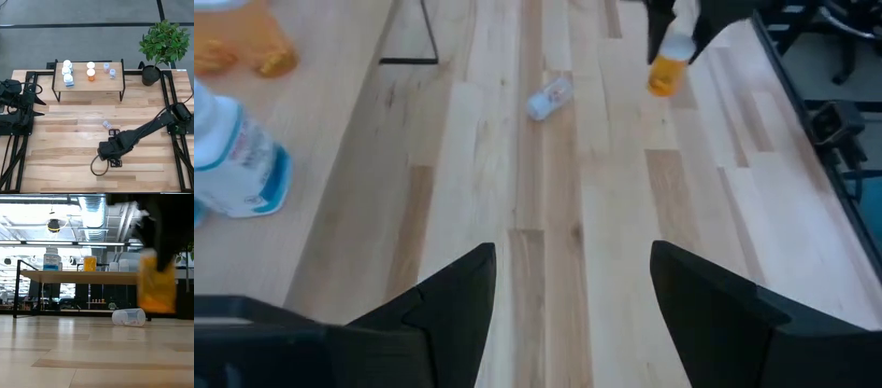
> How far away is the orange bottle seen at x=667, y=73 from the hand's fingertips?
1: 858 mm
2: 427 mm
2: 427 mm
